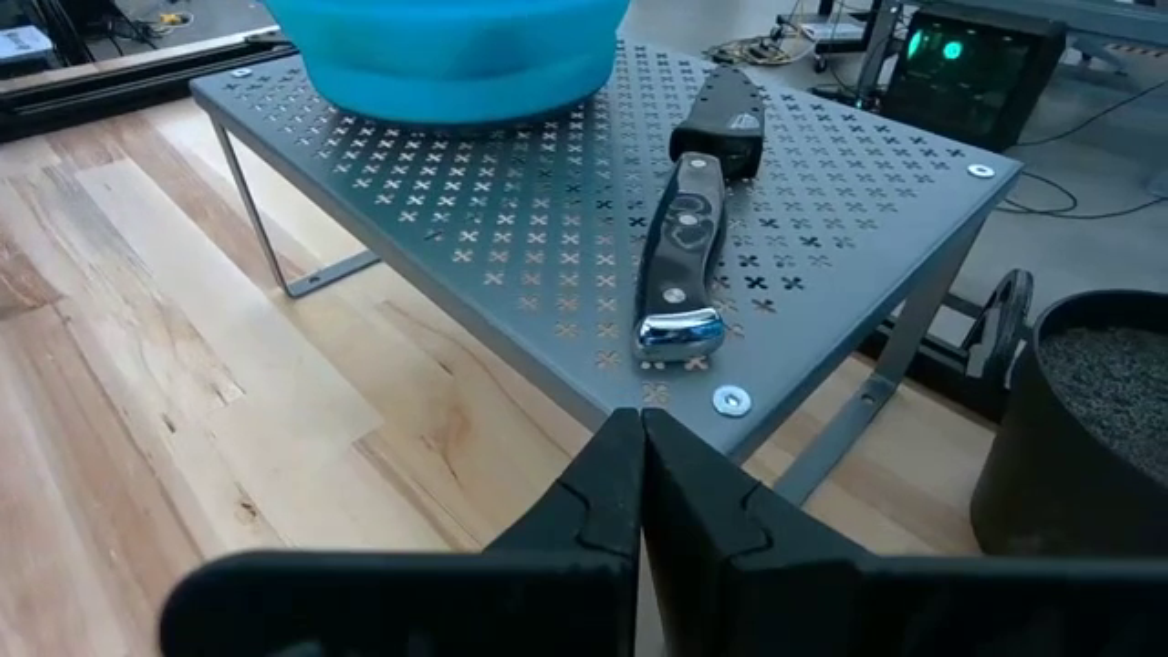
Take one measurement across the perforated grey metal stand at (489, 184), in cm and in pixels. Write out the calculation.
Physical span: about 39.2 cm
Edges: (195, 81), (920, 336)
Span in pixels = sqrt((920 - 195)^2 + (336 - 81)^2) = 769 px
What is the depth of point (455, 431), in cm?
30.7
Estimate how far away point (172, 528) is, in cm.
26.3
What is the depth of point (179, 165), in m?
0.516
